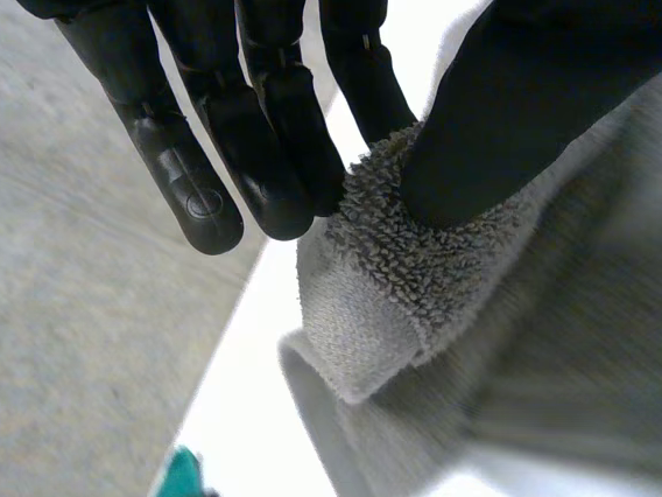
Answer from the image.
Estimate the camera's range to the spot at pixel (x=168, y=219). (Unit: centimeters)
66.4 cm

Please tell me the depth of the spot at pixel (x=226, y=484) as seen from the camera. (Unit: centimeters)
39.6 cm

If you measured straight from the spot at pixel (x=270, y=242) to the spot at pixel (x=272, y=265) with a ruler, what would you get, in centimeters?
8.9 cm

